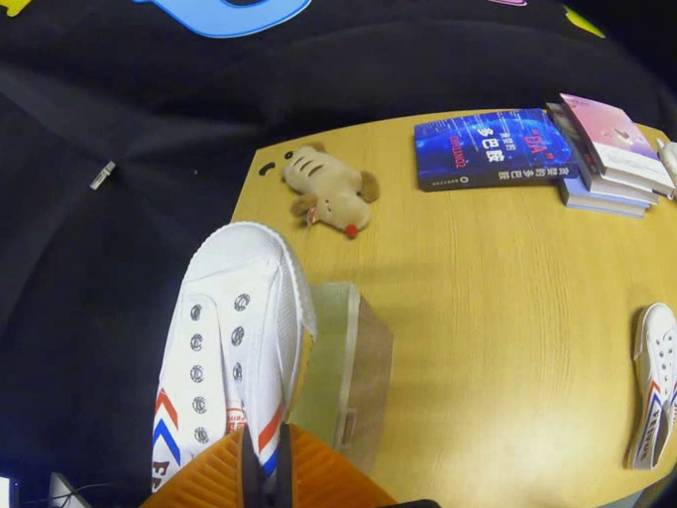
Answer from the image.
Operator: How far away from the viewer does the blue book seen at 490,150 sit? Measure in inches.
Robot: It's 18.3 in away.
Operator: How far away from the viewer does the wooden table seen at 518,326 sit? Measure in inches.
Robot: It's 14.0 in away.
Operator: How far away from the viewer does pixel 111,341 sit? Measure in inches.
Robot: It's 27.1 in away.
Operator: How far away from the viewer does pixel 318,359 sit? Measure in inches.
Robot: It's 10.0 in away.
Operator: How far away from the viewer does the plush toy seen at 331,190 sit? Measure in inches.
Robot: It's 21.1 in away.
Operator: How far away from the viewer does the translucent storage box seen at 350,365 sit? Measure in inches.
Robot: It's 9.8 in away.
